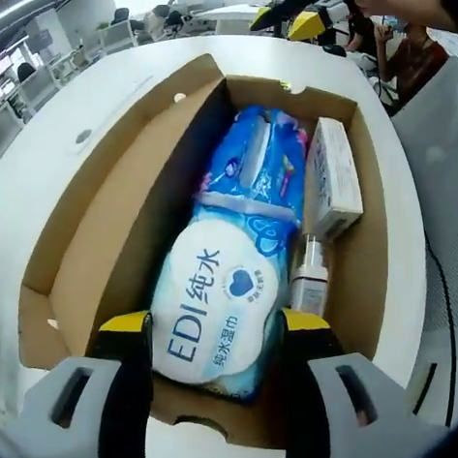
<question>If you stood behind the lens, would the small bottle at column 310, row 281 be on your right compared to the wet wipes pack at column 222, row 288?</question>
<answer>yes</answer>
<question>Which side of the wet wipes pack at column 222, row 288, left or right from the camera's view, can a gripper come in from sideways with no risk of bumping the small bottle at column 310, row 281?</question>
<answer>left</answer>
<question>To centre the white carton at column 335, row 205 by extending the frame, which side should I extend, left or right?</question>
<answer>right</answer>
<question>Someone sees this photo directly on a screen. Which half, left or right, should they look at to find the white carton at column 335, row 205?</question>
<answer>right</answer>
